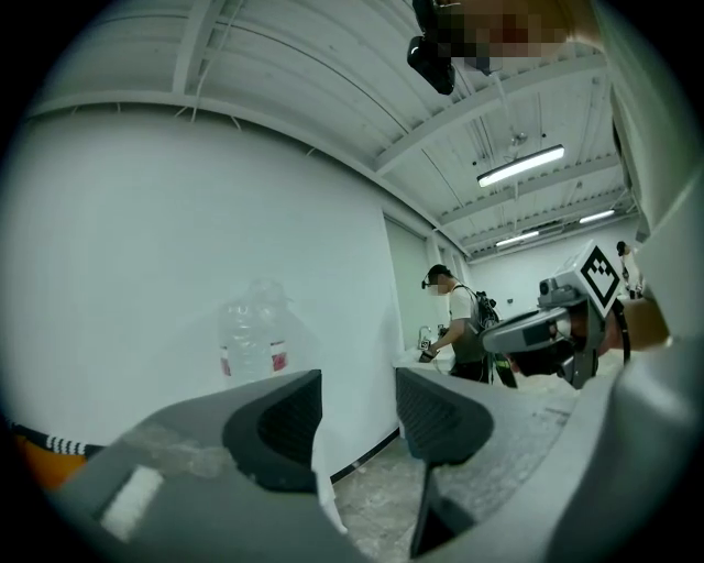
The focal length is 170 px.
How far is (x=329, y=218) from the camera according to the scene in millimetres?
1349

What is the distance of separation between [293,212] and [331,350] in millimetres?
1014

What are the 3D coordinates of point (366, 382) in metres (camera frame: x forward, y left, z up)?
(1.197, -0.100, -0.778)

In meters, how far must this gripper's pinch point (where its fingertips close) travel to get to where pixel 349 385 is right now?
1.19

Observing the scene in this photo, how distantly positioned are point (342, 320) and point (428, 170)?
2.13 meters

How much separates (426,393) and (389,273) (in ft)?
5.70

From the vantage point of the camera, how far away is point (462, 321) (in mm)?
1047

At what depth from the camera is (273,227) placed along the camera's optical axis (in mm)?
992

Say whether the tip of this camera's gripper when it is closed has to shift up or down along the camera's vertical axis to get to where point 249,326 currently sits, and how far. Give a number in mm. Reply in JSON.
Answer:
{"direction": "down", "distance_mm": 88}

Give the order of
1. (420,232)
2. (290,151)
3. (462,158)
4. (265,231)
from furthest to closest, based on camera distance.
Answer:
1. (420,232)
2. (462,158)
3. (290,151)
4. (265,231)

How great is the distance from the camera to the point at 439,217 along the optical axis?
2.97 metres

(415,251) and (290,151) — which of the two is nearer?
(290,151)

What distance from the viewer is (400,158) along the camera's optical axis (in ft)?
4.76

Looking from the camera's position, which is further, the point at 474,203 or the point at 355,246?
the point at 474,203

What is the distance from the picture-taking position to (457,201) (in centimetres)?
246.6

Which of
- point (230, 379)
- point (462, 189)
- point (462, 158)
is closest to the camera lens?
point (230, 379)

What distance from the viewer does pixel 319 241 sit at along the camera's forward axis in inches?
48.12

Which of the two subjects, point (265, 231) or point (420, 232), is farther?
point (420, 232)

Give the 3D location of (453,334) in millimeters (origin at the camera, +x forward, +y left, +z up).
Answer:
(1070, -719, -371)

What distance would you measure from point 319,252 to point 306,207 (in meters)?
0.39

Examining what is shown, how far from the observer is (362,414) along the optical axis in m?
1.09

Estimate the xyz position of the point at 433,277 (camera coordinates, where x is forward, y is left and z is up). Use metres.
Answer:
(1.269, -0.646, 0.049)

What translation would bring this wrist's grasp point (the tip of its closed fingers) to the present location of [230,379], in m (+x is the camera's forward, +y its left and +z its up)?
(0.331, 0.429, -0.275)

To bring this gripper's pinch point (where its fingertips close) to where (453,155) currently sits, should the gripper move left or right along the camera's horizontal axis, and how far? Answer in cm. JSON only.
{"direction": "right", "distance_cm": 119.4}

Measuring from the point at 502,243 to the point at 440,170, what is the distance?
11.609 ft

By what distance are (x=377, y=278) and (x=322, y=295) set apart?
0.65 meters

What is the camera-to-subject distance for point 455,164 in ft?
5.47
